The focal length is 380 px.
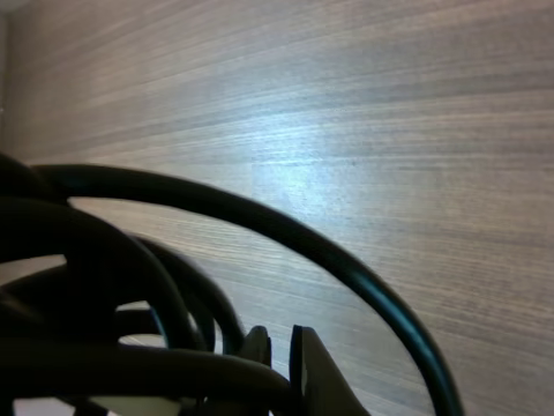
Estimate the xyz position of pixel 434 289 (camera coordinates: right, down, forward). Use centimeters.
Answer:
(11.5, 5.9, 27.0)

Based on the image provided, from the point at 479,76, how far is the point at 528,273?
13.6 cm

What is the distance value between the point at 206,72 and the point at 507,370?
38.0 centimetres

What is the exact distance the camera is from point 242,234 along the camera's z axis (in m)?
0.37

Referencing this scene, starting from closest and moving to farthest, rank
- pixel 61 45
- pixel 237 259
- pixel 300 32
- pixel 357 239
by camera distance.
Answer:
1. pixel 357 239
2. pixel 300 32
3. pixel 237 259
4. pixel 61 45

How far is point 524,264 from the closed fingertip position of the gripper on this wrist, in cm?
21.4

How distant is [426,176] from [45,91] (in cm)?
62.1

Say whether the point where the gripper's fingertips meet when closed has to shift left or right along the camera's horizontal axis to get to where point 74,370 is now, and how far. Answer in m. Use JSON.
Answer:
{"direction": "left", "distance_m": 0.033}

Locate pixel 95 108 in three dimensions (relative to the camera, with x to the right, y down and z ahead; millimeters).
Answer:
(-256, -141, 530)

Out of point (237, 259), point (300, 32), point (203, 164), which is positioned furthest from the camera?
point (203, 164)

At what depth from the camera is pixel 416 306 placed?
276 mm

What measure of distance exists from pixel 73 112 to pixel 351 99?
0.45 metres

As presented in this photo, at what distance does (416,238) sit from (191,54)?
31.4cm

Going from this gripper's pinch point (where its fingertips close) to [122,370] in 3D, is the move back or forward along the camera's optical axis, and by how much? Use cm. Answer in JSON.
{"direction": "back", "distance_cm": 3.4}

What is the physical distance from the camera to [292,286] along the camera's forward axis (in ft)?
1.11

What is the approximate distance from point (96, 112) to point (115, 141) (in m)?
0.07

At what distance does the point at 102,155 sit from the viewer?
0.52 m

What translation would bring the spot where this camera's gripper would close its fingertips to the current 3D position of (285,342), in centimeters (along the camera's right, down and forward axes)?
(0.6, 8.8, 24.6)

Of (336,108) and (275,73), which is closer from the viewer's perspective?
(336,108)

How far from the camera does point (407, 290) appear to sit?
0.920 feet

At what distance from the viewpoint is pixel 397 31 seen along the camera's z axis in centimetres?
28.9

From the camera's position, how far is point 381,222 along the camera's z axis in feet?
0.96

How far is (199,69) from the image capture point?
0.41 m

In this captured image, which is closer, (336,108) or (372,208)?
(372,208)

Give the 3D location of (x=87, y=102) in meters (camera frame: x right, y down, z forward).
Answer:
(-0.274, -0.153, 0.543)

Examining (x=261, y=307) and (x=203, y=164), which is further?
(x=203, y=164)

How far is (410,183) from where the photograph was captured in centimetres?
28.1
